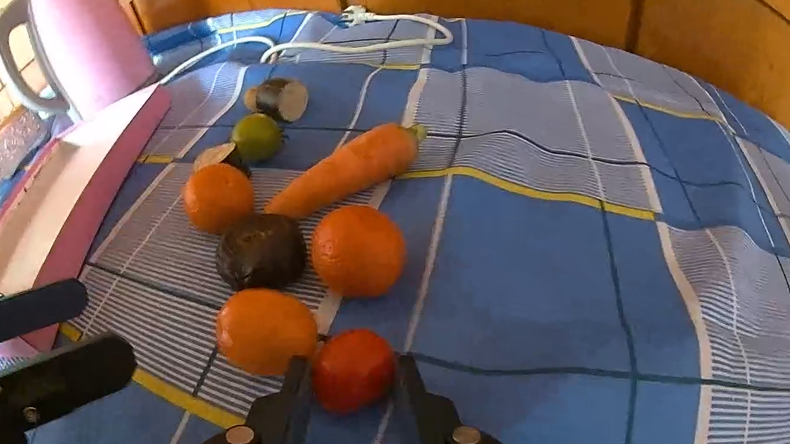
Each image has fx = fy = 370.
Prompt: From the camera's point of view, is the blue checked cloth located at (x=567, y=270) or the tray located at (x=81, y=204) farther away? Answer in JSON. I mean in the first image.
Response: {"estimate": "tray"}

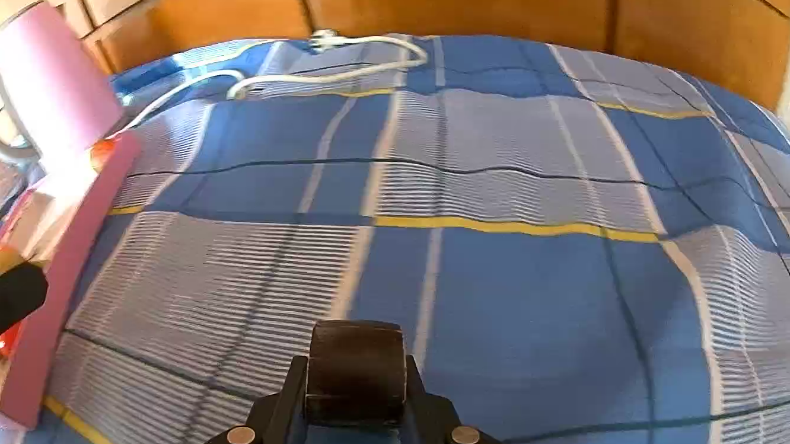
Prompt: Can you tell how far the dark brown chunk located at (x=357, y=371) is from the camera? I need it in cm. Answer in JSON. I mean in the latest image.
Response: {"estimate_cm": 9.6}

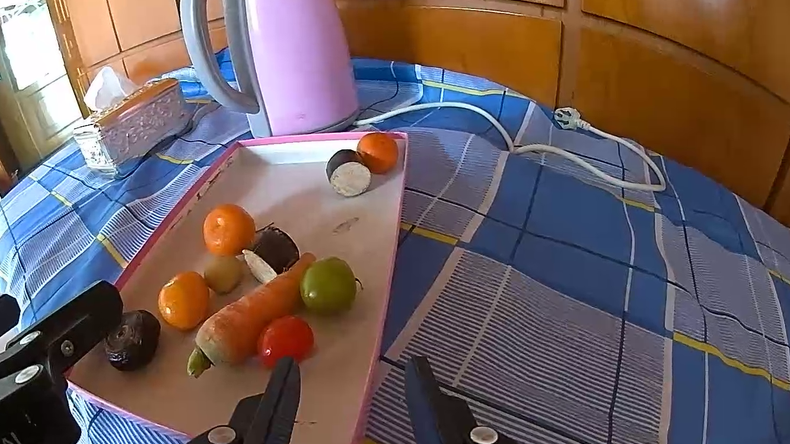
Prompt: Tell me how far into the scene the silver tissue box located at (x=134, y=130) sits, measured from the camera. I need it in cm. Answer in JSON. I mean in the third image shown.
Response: {"estimate_cm": 43.9}

